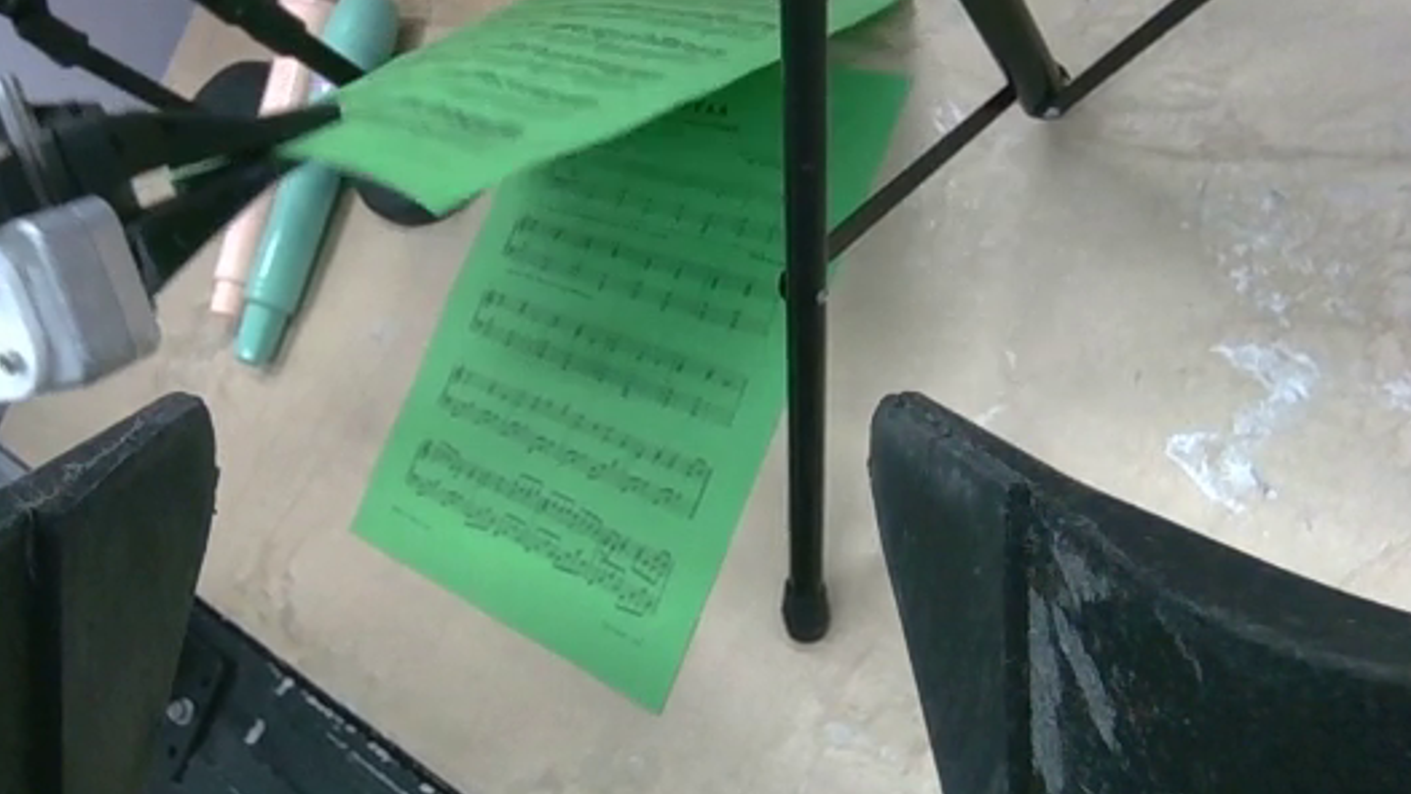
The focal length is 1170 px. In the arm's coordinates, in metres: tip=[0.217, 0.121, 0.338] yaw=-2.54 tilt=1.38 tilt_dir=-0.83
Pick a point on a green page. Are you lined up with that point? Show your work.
Green page: at (570, 462)
Where the gripper would land, going straight down: (1125, 674)
Offset right in the picture ≈ -0.223 m
Offset up in the picture ≈ 0.112 m
Picture right, in the arm's axes = (cos(yaw), sin(yaw)) = (cos(-2.54), sin(-2.54)) = (-0.824, -0.566)
Picture up, in the arm's axes = (-sin(yaw), cos(yaw)) = (0.566, -0.824)
Move = offset right × picture right + offset up × picture up = -0.223 × (-0.824, -0.566) + 0.112 × (0.566, -0.824) = (0.247, 0.034) m
Goal = tip + move = (0.217, 0.121) + (0.247, 0.034) = (0.464, 0.155) m
Length of the move = √(0.247² + 0.034²) = 0.249 m
Lined up (within 0.02 m)? 0.249 ≥ 0.02, so no
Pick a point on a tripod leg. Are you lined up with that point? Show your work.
Tripod leg: at (806, 607)
Where the gripper would land, going straight down: (1125, 674)
Offset right in the picture ≈ -0.103 m
Offset up in the picture ≈ 0.030 m
Picture right, in the arm's axes = (cos(yaw), sin(yaw)) = (cos(-2.54), sin(-2.54)) = (-0.824, -0.566)
Picture up, in the arm's axes = (-sin(yaw), cos(yaw)) = (0.566, -0.824)
Move = offset right × picture right + offset up × picture up = -0.103 × (-0.824, -0.566) + 0.030 × (0.566, -0.824) = (0.102, 0.034) m
Goal = tip + move = (0.217, 0.121) + (0.102, 0.034) = (0.319, 0.155) m
Length of the move = √(0.102² + 0.034²) = 0.108 m
Lined up (within 0.02 m)? 0.108 ≥ 0.02, so no
